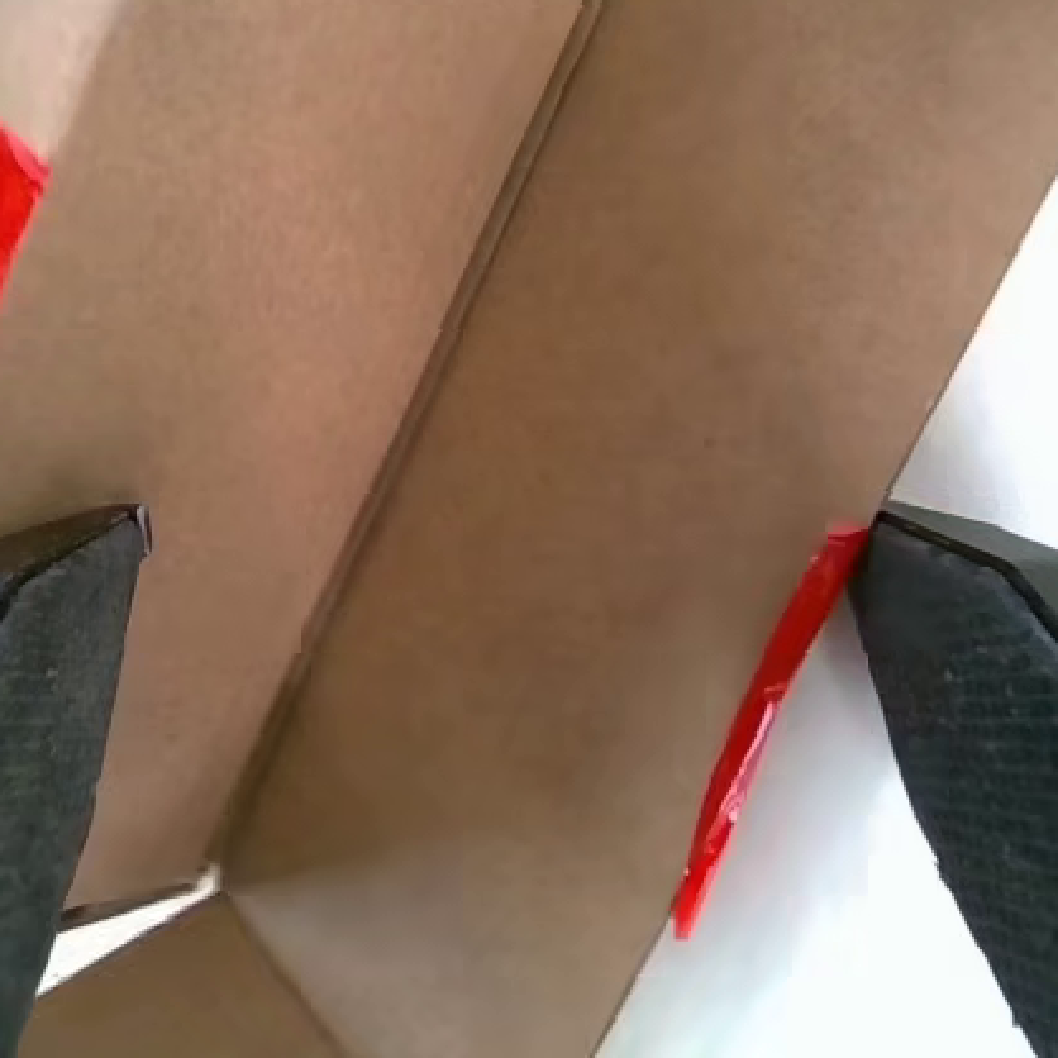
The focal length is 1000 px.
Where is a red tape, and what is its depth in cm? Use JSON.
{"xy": [826, 578], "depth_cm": 9.1}
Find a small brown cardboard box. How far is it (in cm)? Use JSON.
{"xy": [504, 261], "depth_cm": 12.6}
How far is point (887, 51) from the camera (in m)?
0.101
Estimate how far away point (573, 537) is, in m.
0.114
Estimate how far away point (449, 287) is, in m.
0.127
